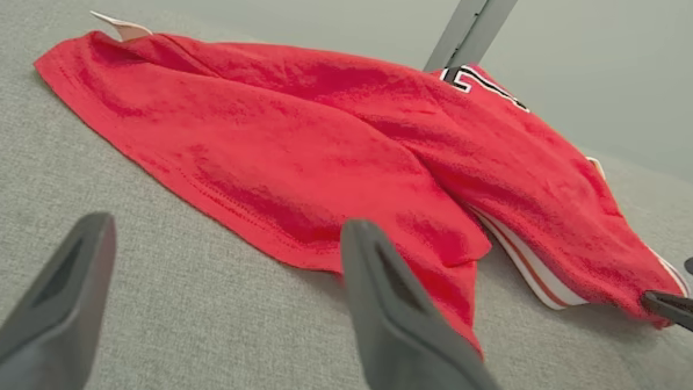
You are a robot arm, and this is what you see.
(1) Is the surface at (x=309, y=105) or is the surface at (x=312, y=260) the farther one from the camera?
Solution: the surface at (x=309, y=105)
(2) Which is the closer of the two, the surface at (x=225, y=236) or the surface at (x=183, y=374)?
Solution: the surface at (x=183, y=374)
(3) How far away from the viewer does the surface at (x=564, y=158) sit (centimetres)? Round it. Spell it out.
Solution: thirty-eight centimetres
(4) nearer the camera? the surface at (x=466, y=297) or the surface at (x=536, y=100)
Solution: the surface at (x=466, y=297)
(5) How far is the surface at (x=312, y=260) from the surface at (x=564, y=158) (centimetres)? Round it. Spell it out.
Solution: eighteen centimetres
